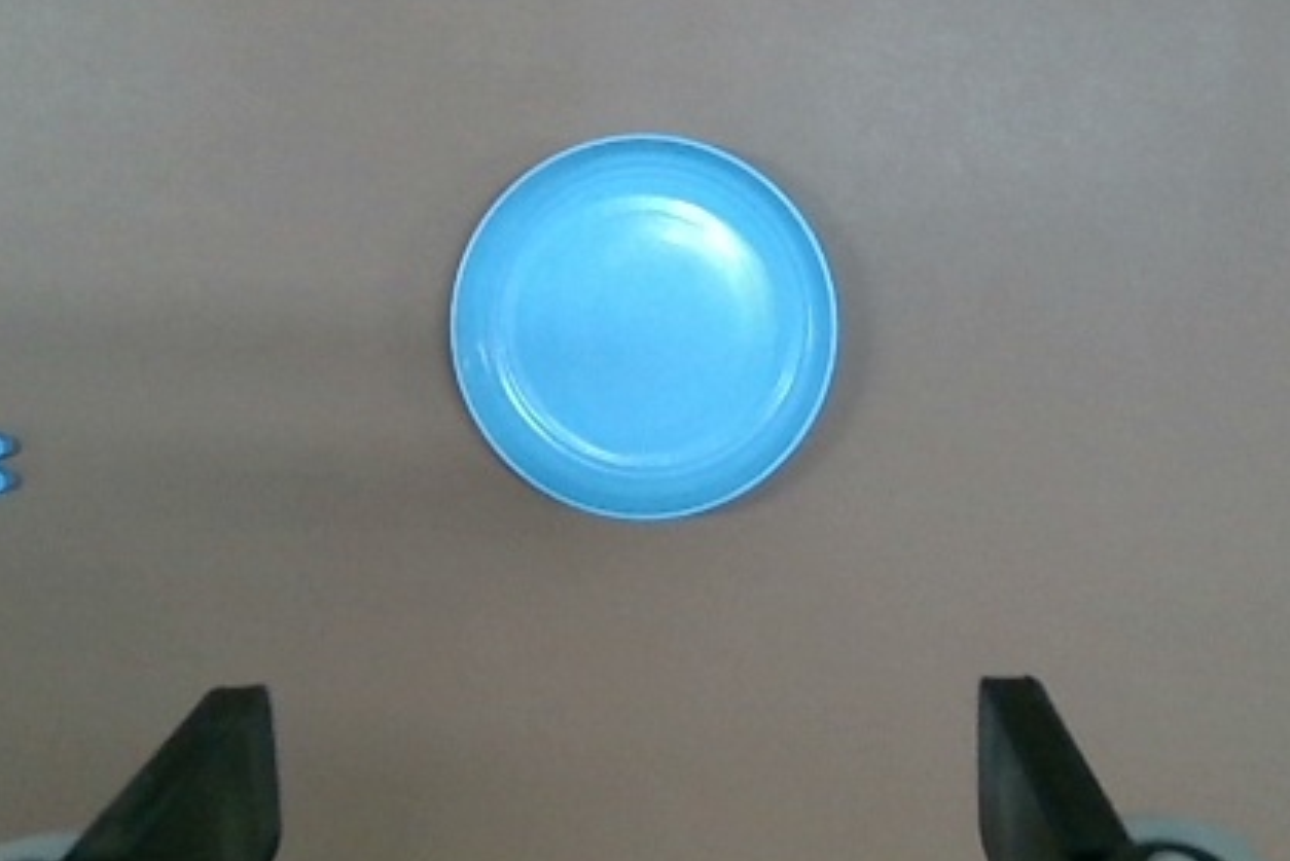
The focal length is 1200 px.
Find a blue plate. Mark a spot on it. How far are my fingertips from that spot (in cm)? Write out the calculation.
Where the fingertips would meet: pixel (631, 696), depth ≈ 16.4 cm
Blue plate: pixel (646, 325), depth ≈ 63.0 cm
Forward = object depth - fingertip depth = 63.0 - 16.4 = 46.6 cm
Right of the fingertips ≈ -2.3 cm
Down from the fingertips ≈ -2.6 cm
Straight-line distance = √(forward² + right² + down²) = √(46.6² + (-2.3)² + (-2.6)²) = 46.7 cm
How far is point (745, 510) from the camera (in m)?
0.640
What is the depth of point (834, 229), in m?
0.631
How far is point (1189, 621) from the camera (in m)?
0.637
